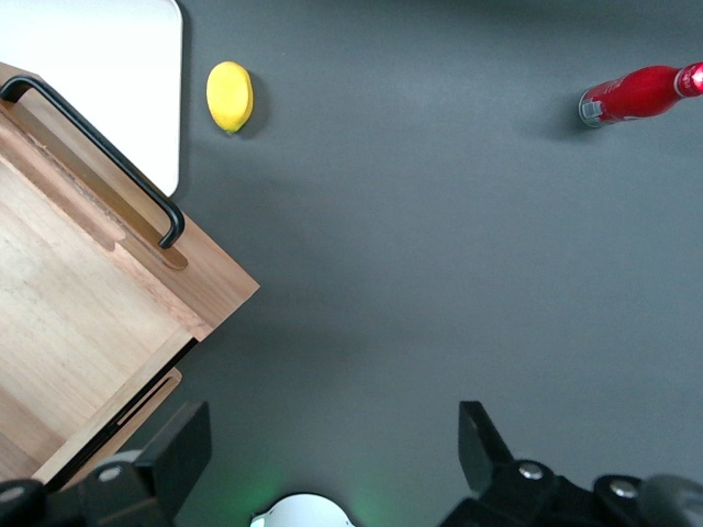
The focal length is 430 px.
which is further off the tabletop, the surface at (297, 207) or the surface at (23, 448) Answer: The surface at (23, 448).
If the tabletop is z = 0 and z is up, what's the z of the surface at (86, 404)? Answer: 254 mm.
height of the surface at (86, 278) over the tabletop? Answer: 249 mm.
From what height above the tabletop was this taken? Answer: 593 mm.
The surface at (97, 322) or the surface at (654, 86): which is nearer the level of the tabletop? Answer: The surface at (654, 86).
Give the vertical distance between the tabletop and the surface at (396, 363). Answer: 0 mm.
